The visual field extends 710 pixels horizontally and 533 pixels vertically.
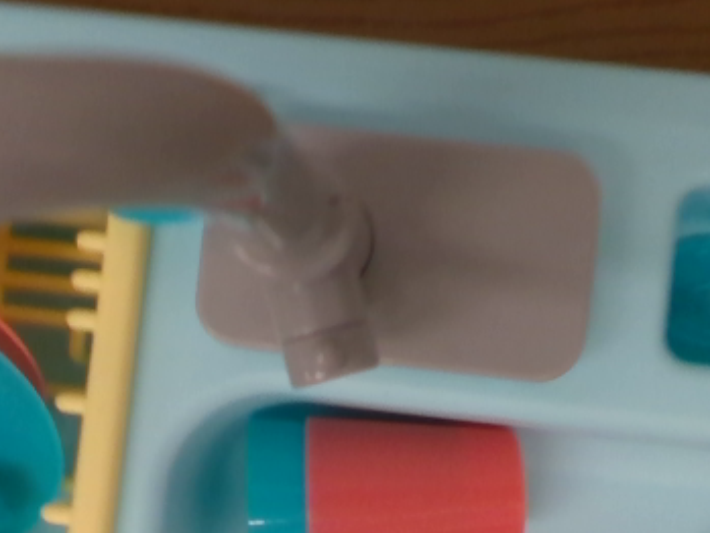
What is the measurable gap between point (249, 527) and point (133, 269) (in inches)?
2.79

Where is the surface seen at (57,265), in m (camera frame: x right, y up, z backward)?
(-0.077, 0.000, -0.324)

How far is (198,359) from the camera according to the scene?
27.8 centimetres

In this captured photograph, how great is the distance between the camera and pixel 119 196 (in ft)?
0.45

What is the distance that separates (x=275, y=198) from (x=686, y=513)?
0.643ft

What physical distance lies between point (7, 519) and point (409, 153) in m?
0.14

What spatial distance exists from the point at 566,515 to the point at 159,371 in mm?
122

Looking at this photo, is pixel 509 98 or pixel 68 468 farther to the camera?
pixel 68 468

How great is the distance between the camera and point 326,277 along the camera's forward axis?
0.23 metres

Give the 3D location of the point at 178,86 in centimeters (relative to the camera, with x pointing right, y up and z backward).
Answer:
(-2.0, 2.0, -14.0)

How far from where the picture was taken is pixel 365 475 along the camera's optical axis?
301 mm

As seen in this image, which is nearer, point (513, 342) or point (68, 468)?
point (513, 342)

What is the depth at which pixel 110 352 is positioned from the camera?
275mm

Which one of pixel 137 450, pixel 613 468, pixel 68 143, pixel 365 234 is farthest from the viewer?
pixel 613 468

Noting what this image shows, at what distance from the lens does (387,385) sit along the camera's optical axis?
27.7 centimetres

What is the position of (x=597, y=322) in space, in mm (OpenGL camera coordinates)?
(53, -12, -273)

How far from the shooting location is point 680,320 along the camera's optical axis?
306 millimetres

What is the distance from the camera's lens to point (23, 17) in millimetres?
301

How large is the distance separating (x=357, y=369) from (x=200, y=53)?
10.1 centimetres

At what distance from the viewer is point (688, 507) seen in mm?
329

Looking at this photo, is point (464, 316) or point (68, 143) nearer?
point (68, 143)

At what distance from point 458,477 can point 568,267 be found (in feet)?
0.23

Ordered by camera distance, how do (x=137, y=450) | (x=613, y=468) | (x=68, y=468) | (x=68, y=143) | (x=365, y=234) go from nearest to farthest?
(x=68, y=143) < (x=365, y=234) < (x=137, y=450) < (x=68, y=468) < (x=613, y=468)
